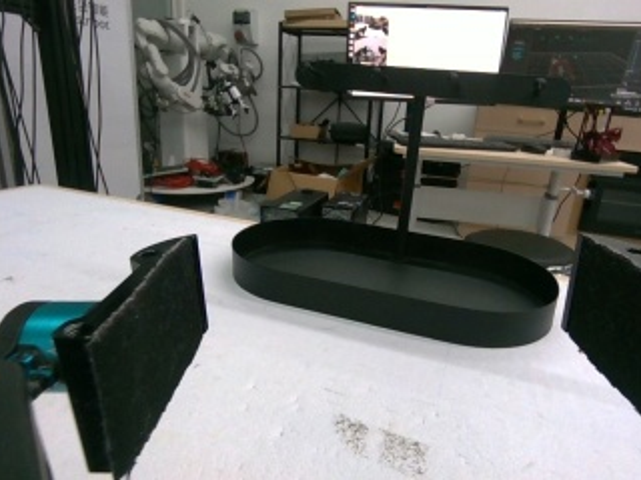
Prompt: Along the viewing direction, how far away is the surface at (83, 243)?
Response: 47.7 centimeters from the camera.

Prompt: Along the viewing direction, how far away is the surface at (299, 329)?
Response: It's roughly 32.7 centimeters from the lens.

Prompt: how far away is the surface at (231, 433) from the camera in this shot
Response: It's roughly 22.7 centimeters from the lens.

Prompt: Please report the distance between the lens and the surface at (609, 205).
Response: 227.0 centimeters.

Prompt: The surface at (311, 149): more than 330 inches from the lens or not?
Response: No.

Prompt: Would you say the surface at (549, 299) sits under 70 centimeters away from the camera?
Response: Yes.

